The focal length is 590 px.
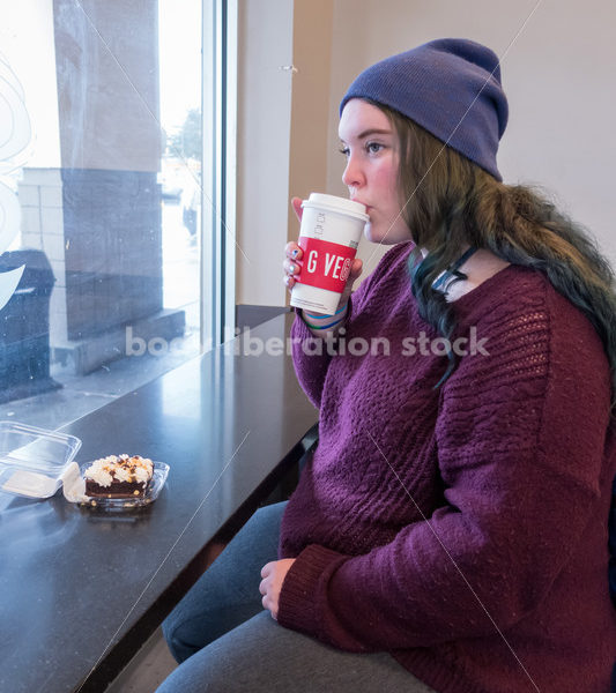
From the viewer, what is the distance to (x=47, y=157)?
1.02m

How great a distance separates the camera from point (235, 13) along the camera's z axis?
159 cm

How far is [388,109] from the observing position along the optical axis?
702mm

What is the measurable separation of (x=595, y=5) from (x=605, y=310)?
161 centimetres

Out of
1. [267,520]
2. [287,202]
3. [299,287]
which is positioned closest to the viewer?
[299,287]

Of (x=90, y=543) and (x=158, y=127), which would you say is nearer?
(x=90, y=543)

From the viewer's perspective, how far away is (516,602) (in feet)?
1.88

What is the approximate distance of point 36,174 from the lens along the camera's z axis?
991 millimetres

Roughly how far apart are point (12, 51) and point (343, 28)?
1.38 metres

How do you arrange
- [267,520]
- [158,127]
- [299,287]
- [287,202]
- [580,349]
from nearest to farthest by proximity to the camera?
1. [580,349]
2. [299,287]
3. [267,520]
4. [158,127]
5. [287,202]

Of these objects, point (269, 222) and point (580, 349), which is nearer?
point (580, 349)

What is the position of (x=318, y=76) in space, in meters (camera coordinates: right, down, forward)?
(0.03, -0.83, 1.83)

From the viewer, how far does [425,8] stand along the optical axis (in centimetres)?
195

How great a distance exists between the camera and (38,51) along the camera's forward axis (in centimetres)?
95

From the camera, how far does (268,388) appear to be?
1212mm

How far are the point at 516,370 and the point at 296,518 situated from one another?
36cm

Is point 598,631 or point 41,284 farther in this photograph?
point 41,284

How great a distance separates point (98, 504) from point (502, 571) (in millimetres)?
467

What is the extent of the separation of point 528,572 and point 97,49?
1.13m

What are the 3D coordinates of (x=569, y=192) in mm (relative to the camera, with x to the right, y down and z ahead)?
(841, -497, 1902)

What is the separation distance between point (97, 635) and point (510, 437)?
1.32ft

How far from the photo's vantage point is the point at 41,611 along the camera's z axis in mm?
528

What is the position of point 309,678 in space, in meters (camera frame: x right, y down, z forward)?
(0.00, 0.34, 0.61)
